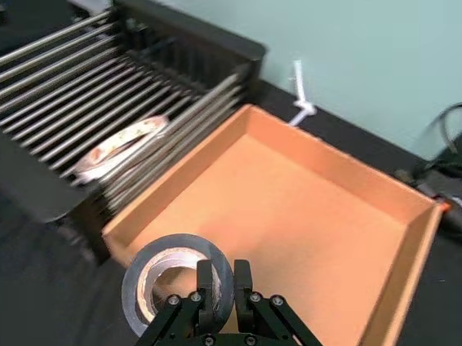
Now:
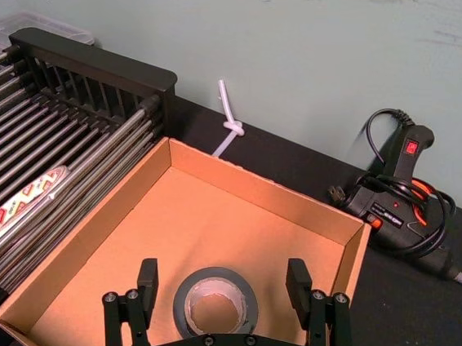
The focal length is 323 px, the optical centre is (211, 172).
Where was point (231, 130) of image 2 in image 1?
[301, 110]
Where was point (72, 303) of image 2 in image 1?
[156, 236]
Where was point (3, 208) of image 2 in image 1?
[99, 148]
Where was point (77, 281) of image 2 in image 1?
[161, 219]
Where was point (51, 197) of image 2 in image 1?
[159, 137]
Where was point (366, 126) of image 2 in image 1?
[439, 118]
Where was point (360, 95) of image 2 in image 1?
[441, 86]
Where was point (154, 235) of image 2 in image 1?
[229, 190]
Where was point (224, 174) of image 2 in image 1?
[299, 144]
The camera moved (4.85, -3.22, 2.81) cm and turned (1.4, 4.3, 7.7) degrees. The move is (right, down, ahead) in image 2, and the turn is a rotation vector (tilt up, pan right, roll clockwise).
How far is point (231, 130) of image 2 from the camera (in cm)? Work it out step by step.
In image 1: (301, 110)
Lens distortion: small
Without the rotation = (301, 110) rotated by (-1.4, -4.3, -7.7) degrees = (267, 109)
Disparity in x = 267 - 231 = 36 px
Pixels from centre = 267 - 211 = 56 px
Depth = (focal length * move right - pixels from centre * move ahead) / disparity = (323 * 4.85 - 56 * 2.81) / 36 = (1566.55 - 157.36) / 36 = 1409.19 / 36 = 39.1 cm
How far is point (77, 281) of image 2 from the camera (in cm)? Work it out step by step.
In image 1: (161, 219)
Lens distortion: small
Without the rotation = (161, 219) rotated by (-1.4, -4.3, -7.7) degrees = (143, 236)
Disparity in x = 143 - 77 = 66 px
Pixels from centre = 143 - 211 = -68 px
Depth = (focal length * move right - pixels from centre * move ahead) / disparity = (323 * 4.85 - (-68) * 2.81) / 66 = (1566.55 - (-191.08)) / 66 = 1757.63 / 66 = 26.6 cm
